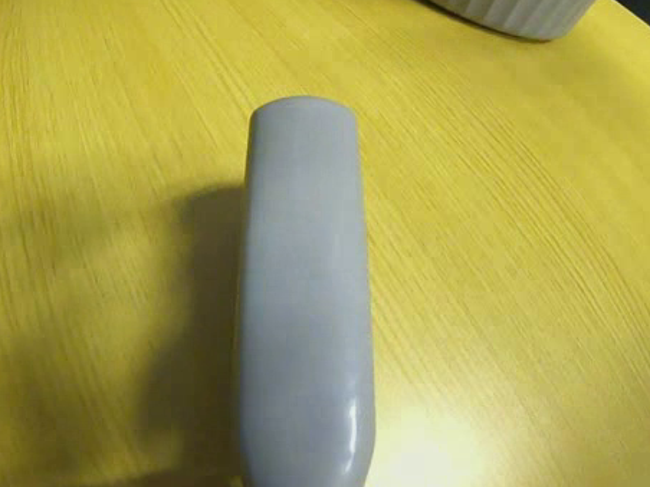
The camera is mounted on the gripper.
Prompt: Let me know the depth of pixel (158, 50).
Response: Approximately 25.8 cm.

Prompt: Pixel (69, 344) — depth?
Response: Approximately 16.7 cm.

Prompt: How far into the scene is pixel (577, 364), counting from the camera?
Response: Approximately 19.7 cm.

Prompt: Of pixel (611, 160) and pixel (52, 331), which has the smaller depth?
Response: Pixel (52, 331).

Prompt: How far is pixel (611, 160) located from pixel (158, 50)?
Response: Approximately 30.9 cm.

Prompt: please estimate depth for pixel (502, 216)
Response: Approximately 23.1 cm.

